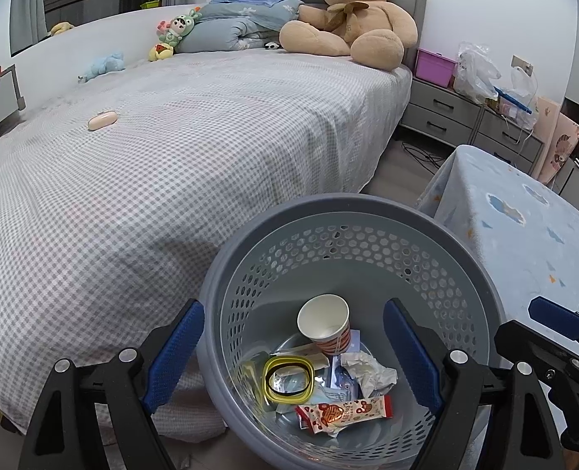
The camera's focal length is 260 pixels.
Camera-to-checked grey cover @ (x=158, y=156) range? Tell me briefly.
216 millimetres from the camera.
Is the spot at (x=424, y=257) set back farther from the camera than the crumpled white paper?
no
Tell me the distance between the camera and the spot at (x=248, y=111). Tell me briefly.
Looks like 302 millimetres.
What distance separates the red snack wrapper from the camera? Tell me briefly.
Approximately 277 millimetres.
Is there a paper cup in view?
yes
